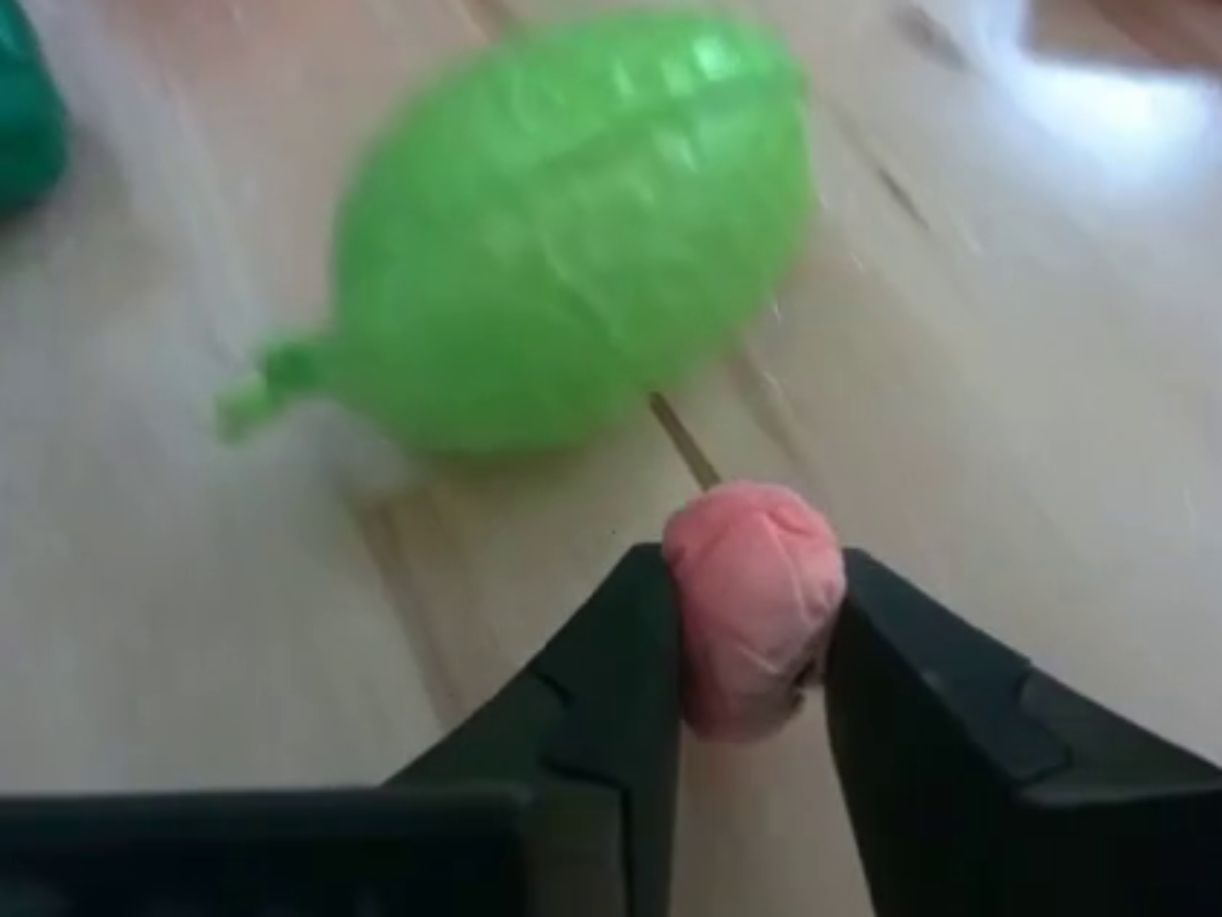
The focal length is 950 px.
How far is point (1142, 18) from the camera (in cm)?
18.5
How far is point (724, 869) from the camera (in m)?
0.110
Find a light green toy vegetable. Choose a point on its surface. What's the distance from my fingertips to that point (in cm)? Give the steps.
Where the fingertips would meet: pixel (772, 589), depth ≈ 10.9 cm
Light green toy vegetable: pixel (579, 201), depth ≈ 10.2 cm
Forward = object depth - fingertip depth = 10.2 - 10.9 = -0.7 cm
Right of the fingertips ≈ -2.1 cm
Down from the fingertips ≈ -4.3 cm
Straight-line distance = √(forward² + right² + down²) = √((-0.7)² + (-2.1)² + (-4.3)²) = 4.8 cm
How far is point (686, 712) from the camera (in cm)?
10.1
